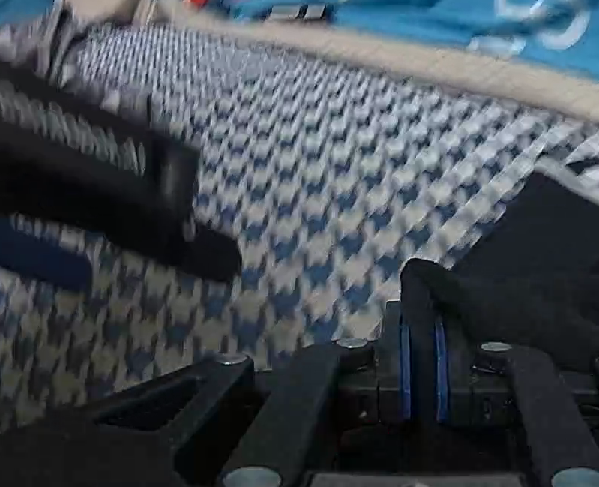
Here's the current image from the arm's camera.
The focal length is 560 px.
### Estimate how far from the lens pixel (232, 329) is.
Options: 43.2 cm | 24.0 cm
24.0 cm

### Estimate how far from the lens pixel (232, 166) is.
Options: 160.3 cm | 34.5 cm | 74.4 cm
34.5 cm

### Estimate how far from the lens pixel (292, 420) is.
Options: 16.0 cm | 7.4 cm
7.4 cm

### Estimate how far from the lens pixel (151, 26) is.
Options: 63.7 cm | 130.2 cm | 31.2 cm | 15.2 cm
63.7 cm

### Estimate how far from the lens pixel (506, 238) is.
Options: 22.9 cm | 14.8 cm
22.9 cm

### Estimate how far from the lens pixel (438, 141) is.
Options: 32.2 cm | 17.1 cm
32.2 cm

